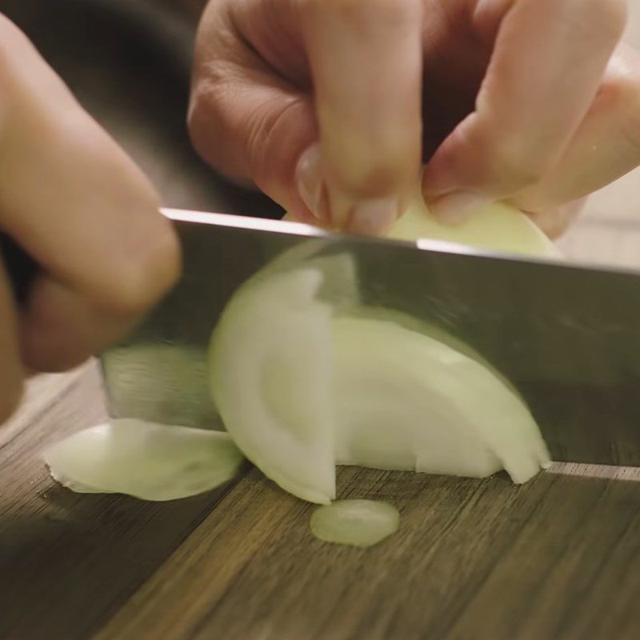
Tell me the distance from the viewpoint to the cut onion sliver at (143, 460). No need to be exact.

~22 cm.

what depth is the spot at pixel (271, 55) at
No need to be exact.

~26 cm.

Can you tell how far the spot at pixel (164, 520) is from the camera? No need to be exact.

~21 cm.

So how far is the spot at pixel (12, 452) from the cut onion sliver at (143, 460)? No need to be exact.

~2 cm.

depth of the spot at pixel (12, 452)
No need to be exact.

~22 cm.

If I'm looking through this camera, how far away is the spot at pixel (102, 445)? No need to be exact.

~22 cm.

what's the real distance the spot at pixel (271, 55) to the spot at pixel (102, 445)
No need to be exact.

~9 cm.

